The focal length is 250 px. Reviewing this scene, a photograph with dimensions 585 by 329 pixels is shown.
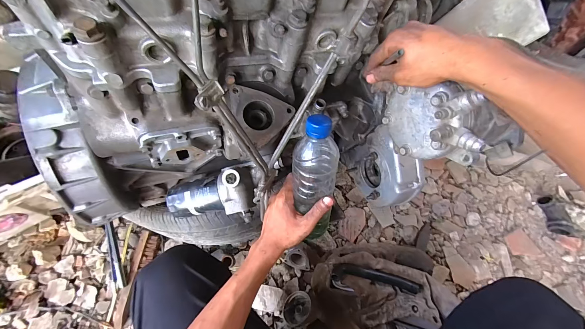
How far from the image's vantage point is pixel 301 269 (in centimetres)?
67.8

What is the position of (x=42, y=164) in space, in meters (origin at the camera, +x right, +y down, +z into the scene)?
(-0.373, 0.000, 0.371)

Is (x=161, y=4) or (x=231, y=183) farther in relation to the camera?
(x=231, y=183)

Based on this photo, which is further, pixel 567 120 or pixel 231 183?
pixel 231 183

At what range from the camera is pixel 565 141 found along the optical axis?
20.7cm

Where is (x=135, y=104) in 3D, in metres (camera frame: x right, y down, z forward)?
(-0.211, -0.080, 0.335)

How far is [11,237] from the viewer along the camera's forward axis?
674 mm

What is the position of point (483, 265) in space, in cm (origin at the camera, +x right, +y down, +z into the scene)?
(54.5, 28.8, 70.9)

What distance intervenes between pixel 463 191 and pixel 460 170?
71 millimetres

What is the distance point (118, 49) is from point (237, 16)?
0.461 ft

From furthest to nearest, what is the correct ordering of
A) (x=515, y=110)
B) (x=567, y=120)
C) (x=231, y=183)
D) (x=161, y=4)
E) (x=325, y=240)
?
1. (x=325, y=240)
2. (x=231, y=183)
3. (x=161, y=4)
4. (x=515, y=110)
5. (x=567, y=120)

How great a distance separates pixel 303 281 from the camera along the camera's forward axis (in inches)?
26.63

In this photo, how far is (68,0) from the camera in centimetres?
24.9

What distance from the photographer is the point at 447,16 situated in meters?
0.76

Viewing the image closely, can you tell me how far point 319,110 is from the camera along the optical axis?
0.41m

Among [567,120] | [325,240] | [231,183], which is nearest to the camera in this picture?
[567,120]

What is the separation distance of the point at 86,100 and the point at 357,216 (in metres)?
0.69

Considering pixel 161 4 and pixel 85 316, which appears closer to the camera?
pixel 161 4

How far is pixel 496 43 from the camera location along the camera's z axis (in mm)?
245

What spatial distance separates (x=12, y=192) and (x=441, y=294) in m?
0.99

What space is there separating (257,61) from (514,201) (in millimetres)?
935

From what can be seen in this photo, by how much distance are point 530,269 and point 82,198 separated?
1.10 m

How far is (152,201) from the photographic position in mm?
600
